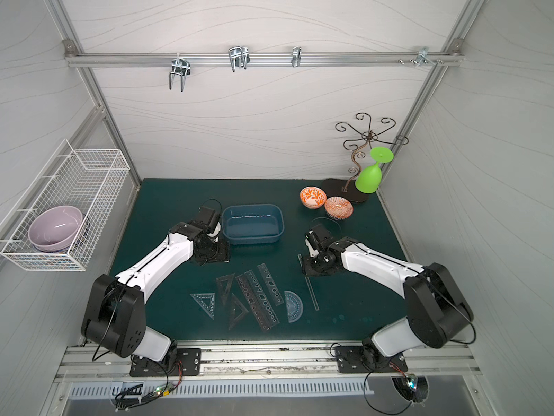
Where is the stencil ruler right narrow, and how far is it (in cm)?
(275, 294), 88.5 cm
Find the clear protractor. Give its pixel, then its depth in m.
(294, 306), 0.860 m
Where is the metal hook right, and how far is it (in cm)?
(423, 58), 77.6 cm
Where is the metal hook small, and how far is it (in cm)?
(296, 57), 80.1 cm
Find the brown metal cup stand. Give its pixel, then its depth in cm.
(346, 189), 116.9 cm
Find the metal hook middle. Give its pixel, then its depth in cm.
(239, 54), 77.6 cm
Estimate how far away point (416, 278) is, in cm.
48.4
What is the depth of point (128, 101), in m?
0.946
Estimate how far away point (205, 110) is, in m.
0.984
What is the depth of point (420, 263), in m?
0.995
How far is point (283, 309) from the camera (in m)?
0.854
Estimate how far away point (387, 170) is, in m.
1.188
